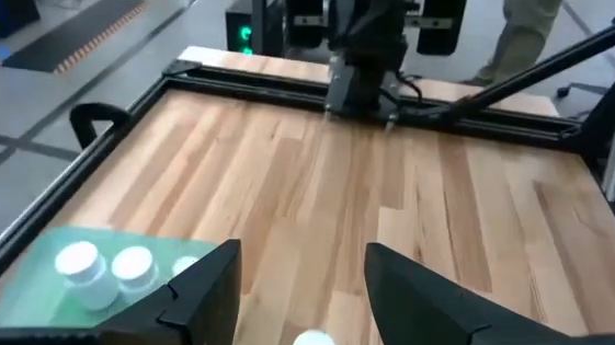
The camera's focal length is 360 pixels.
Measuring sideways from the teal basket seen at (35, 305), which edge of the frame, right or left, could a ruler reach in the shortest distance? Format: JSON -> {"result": "left"}
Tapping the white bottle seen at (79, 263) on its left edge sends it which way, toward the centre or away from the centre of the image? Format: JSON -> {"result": "toward the centre"}
